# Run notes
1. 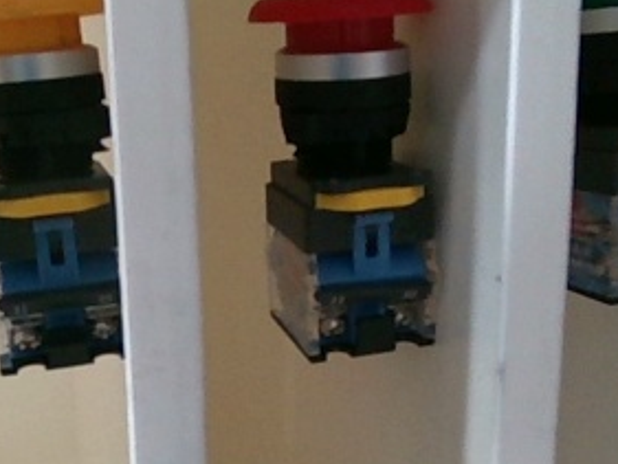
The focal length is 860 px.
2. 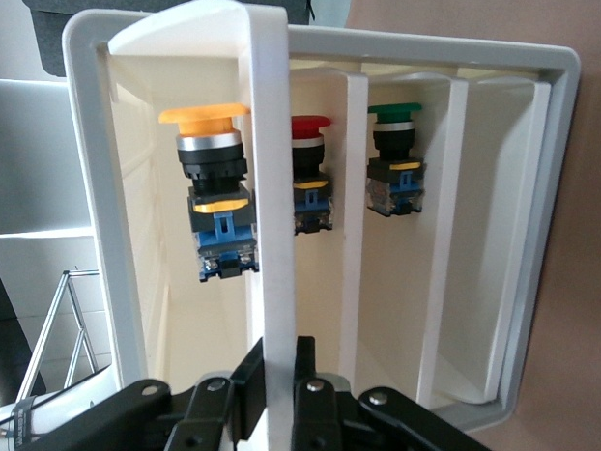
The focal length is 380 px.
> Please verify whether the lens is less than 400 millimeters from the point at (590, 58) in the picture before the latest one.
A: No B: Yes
B
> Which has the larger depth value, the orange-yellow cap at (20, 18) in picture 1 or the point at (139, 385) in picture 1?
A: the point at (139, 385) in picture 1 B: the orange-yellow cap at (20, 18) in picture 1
B
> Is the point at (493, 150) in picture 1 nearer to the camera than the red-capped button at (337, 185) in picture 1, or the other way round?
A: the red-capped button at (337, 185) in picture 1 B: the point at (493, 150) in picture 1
B
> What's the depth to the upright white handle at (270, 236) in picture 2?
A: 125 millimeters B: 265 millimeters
A
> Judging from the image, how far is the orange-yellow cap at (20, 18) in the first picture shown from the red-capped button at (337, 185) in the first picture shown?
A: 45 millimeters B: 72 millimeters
B
